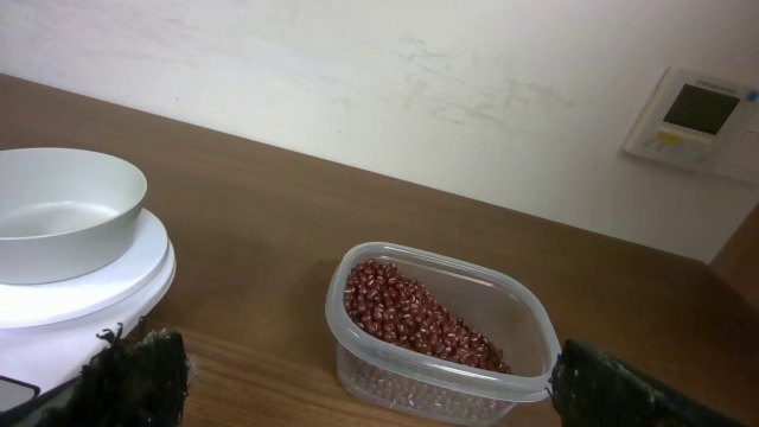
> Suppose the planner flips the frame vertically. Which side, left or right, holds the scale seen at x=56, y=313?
left
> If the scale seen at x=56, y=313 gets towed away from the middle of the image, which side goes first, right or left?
left
